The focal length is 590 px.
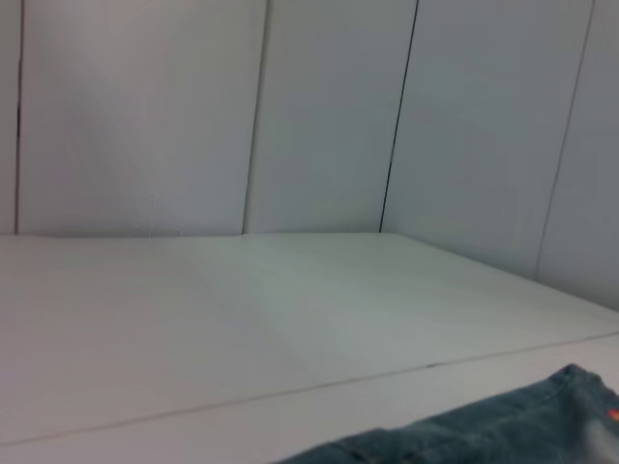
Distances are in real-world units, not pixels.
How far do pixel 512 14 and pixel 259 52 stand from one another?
487 mm

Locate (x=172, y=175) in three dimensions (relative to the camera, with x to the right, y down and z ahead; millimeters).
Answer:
(-229, -106, 1040)

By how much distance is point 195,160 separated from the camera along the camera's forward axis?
1.058 m

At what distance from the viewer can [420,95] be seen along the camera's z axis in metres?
1.308

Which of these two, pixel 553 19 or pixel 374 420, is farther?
pixel 553 19

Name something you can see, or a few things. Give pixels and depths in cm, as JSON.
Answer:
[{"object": "shorts", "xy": [484, 436], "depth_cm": 48.0}]

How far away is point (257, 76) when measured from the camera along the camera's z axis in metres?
1.088

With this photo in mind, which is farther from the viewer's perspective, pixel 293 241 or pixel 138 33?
pixel 293 241

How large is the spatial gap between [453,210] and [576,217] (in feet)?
0.858

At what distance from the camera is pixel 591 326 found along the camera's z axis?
86.0 cm

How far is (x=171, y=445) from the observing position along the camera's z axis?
0.430 metres

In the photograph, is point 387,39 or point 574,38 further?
point 387,39

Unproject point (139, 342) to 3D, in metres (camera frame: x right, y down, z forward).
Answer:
(-0.163, 0.108, 0.594)

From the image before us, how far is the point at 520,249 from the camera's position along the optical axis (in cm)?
112.8

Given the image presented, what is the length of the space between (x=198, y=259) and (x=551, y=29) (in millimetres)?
749

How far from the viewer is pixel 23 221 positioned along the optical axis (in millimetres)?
924

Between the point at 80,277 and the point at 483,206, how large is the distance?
2.566 ft

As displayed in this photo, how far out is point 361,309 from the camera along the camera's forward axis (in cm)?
78.6
